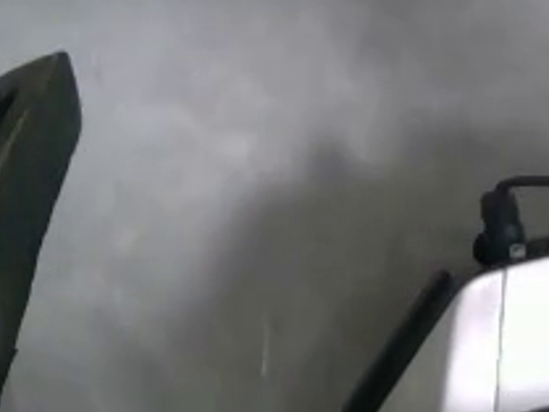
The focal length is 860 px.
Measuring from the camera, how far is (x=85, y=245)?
747mm

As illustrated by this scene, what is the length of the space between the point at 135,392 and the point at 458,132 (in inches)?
14.18

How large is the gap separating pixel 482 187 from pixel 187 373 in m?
0.305

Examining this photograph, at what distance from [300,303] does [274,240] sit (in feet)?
0.193

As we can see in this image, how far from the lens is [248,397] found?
74.7cm

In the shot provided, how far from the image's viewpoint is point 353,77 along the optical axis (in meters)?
0.776

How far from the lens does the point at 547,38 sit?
0.790 meters

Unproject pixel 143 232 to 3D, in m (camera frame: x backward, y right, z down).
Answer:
(-0.751, -0.113, 0.020)

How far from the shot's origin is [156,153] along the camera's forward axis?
2.488ft

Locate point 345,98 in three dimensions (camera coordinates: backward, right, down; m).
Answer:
(-0.774, 0.062, -0.099)

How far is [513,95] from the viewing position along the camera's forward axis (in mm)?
783

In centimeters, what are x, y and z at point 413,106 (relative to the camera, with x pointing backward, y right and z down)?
(-77.7, 12.5, -9.2)

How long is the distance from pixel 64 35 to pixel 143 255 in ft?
0.672

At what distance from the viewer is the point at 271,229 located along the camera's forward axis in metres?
0.760

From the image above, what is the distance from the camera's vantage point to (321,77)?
2.539ft

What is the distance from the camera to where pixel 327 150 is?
769mm
